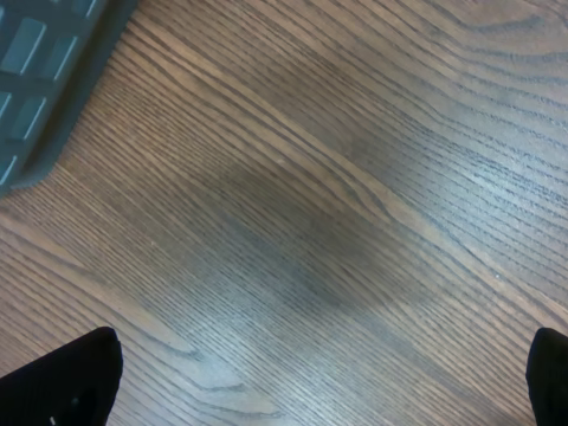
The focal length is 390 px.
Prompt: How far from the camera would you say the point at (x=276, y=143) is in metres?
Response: From where the picture was taken, the point at (x=276, y=143) is about 0.236 metres away.

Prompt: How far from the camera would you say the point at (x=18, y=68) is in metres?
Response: From where the picture was taken, the point at (x=18, y=68) is about 0.182 metres away.

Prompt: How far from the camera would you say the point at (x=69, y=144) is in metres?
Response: From where the picture was taken, the point at (x=69, y=144) is about 0.264 metres away.

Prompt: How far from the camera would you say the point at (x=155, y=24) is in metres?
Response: From where the picture was taken, the point at (x=155, y=24) is about 0.242 metres away.

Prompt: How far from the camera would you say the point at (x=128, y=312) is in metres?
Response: From where the picture was taken, the point at (x=128, y=312) is about 0.272 metres away.

